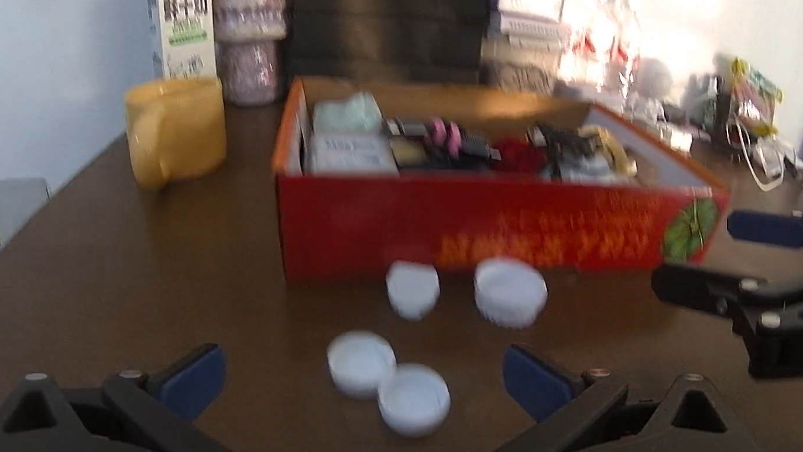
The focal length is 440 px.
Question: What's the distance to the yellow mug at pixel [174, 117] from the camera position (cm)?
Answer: 33

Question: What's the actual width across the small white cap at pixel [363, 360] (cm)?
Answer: 3

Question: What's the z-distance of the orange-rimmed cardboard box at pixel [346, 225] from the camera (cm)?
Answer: 23

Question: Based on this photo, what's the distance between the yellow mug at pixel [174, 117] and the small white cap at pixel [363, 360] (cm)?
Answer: 26

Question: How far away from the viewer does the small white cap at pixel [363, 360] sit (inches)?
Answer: 8

